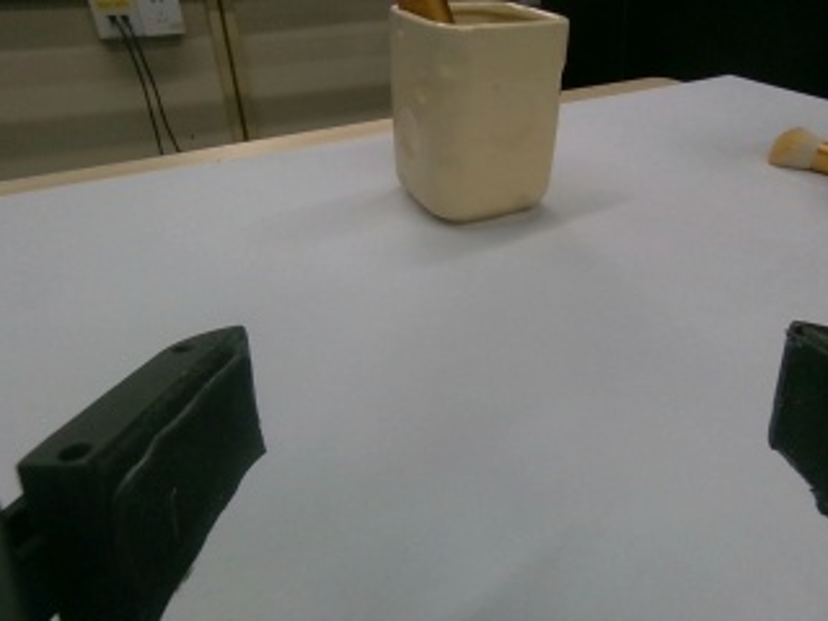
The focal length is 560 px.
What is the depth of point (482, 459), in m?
0.193
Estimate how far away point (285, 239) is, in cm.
31.8
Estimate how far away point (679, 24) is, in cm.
129.9
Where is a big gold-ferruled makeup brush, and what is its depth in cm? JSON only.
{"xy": [803, 151], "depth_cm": 41.8}
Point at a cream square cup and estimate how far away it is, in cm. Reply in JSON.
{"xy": [474, 68], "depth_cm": 28.0}
